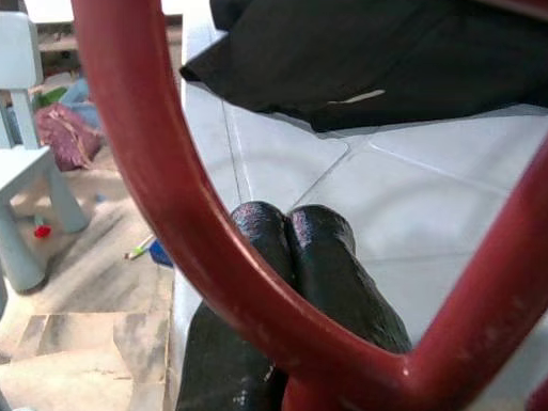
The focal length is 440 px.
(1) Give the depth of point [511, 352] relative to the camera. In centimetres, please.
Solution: 6.3 cm
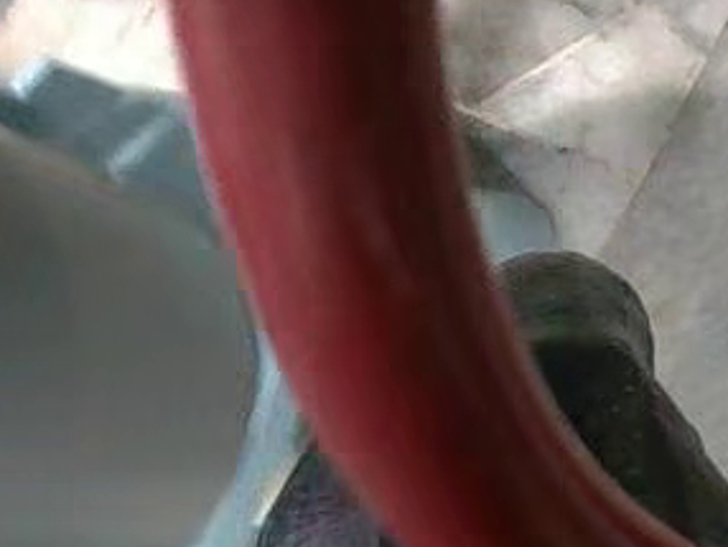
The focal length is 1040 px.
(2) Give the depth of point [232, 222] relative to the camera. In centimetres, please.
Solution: 5.0 cm
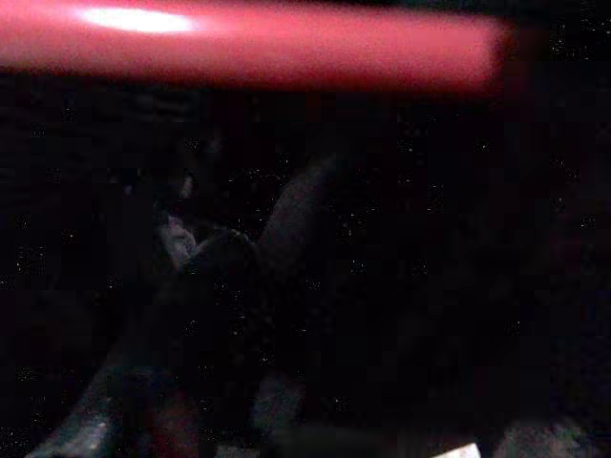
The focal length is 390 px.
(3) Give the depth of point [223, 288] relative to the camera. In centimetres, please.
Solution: 8.1 cm
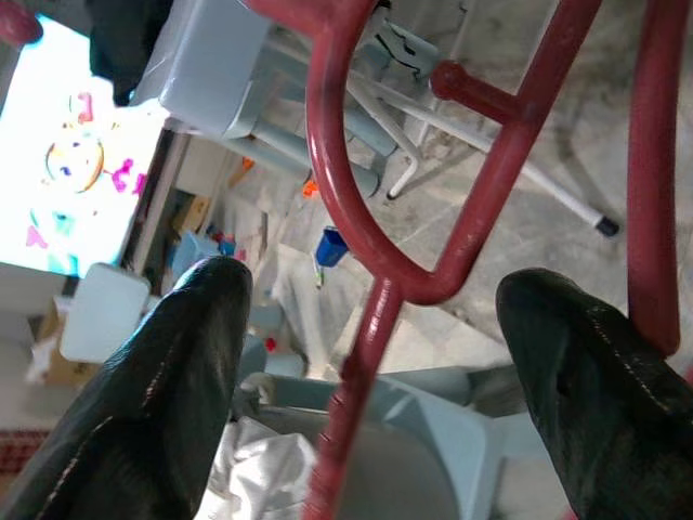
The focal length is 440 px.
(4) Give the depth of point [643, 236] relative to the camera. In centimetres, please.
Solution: 8.4 cm
